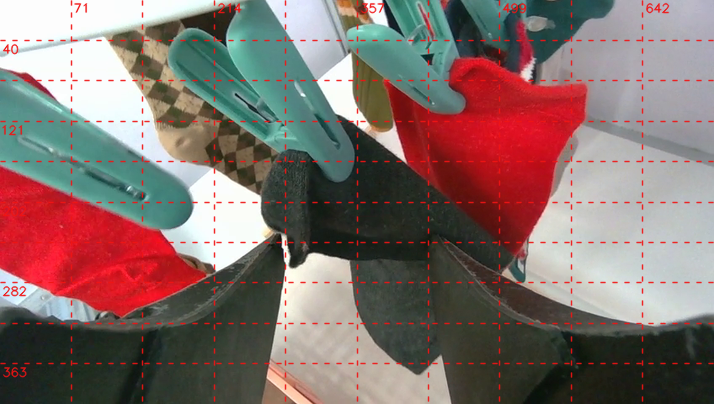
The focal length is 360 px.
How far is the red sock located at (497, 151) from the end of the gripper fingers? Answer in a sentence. I'd put it at 66 mm.
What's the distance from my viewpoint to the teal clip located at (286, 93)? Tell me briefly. 94 mm.
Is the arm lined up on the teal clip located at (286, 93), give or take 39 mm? nope
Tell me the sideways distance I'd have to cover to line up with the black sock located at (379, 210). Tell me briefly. Should be 8 mm to the right.
